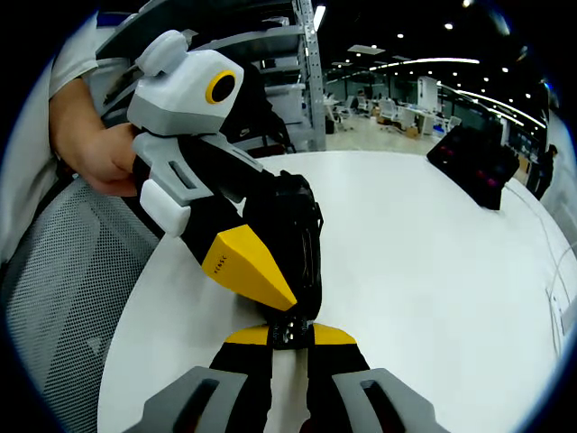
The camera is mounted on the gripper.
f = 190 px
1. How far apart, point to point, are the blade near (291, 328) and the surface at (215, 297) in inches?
3.1
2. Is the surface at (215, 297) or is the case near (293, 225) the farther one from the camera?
surface at (215, 297)
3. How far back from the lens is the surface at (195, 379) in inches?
1.8
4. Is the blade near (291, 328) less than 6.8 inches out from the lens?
Yes
